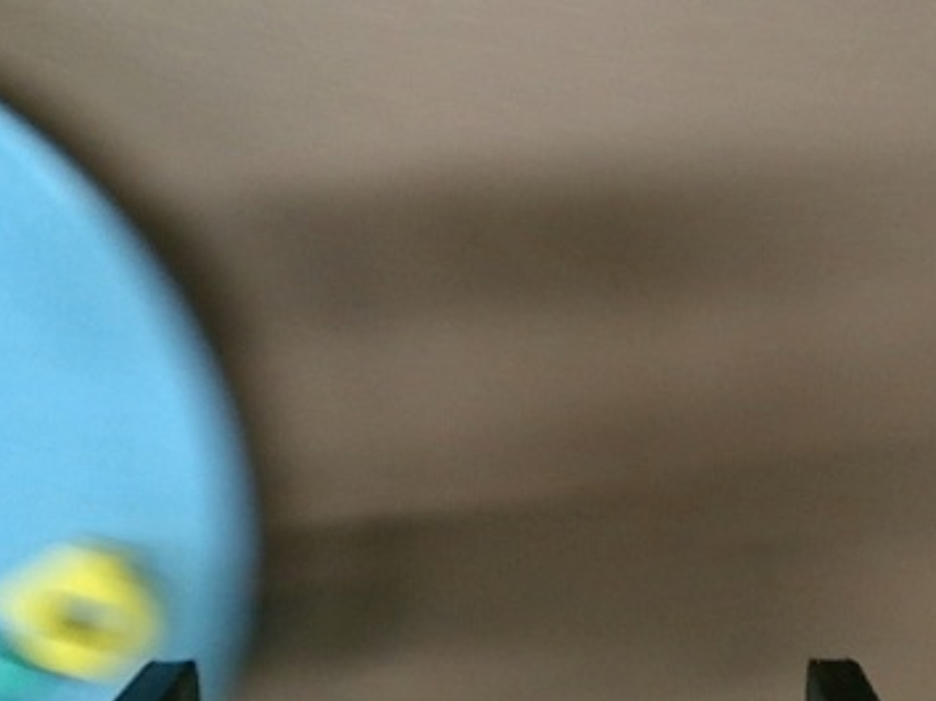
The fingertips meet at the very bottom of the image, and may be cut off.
Input: Moving forward 3.6 in along where it's aimed, does the hand stay short of the yellow letter at (70, 607)? Answer in JSON.
Output: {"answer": false}
Input: am i left of the yellow letter at (70, 607)
Answer in JSON.
Output: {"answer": false}
